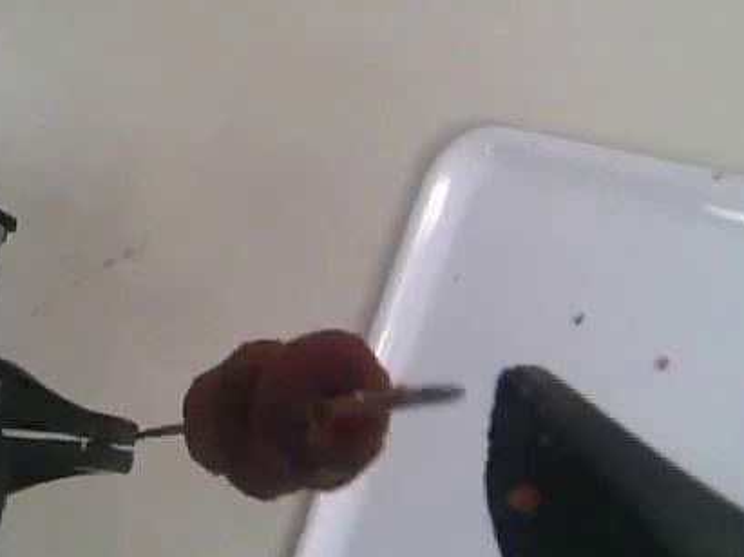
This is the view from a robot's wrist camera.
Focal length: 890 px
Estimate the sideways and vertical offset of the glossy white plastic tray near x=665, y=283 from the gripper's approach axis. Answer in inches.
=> 5.5 in right, 2.5 in down
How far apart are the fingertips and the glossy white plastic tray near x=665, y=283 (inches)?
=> Roughly 8.8 in
